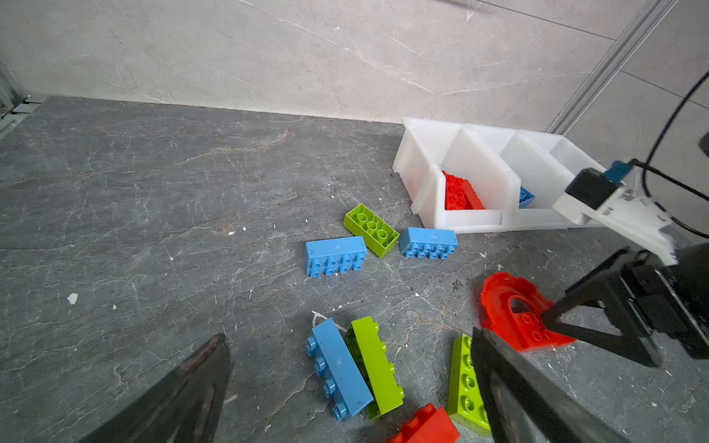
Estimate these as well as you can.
1. is the surface at 488,167 more distant from the lens than the surface at 235,316
yep
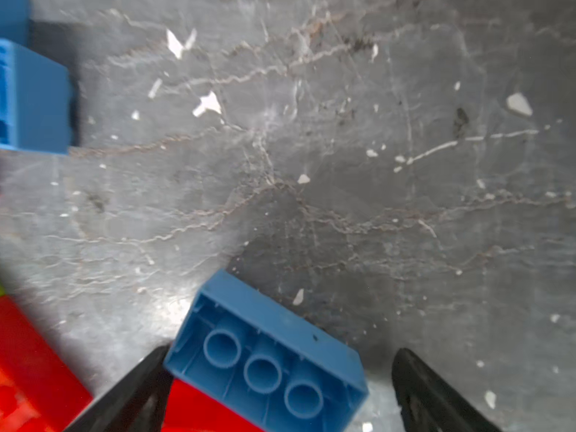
2. is the surface at 35,323 more distant from the lens than the surface at 275,92
yep
